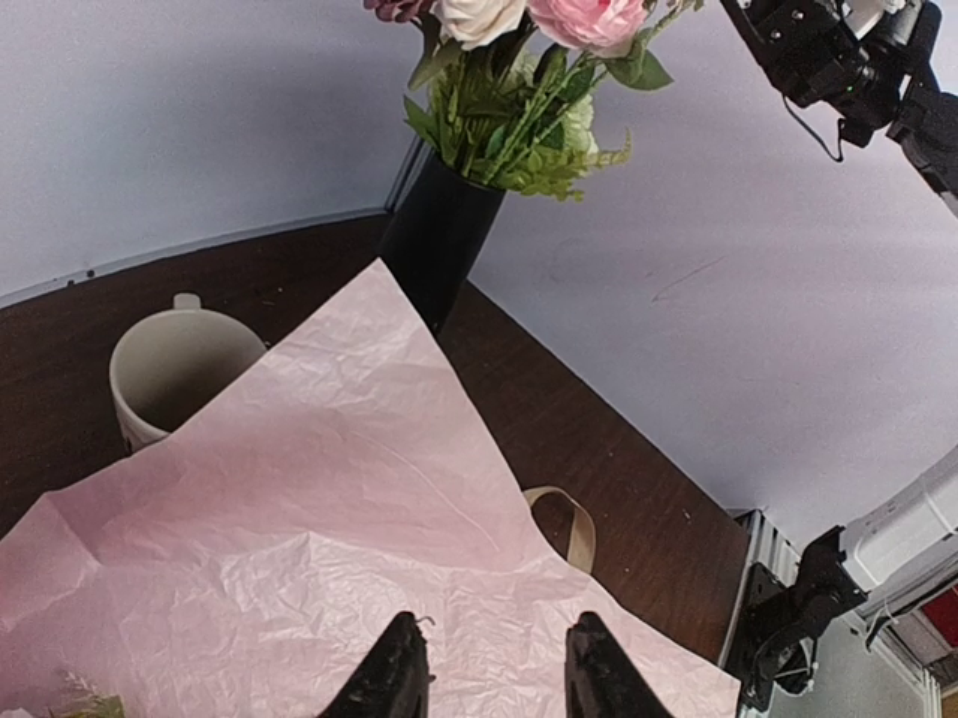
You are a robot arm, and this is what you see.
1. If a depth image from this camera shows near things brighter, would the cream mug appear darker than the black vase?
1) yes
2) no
2) no
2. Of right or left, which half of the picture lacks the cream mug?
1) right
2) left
1) right
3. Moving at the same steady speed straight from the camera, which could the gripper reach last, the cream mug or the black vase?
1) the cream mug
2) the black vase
2) the black vase
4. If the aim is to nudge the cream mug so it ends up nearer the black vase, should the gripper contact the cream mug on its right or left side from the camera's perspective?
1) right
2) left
2) left
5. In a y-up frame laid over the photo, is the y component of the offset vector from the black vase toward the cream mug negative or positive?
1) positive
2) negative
2) negative
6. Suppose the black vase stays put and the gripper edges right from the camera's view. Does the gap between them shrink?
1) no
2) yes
1) no
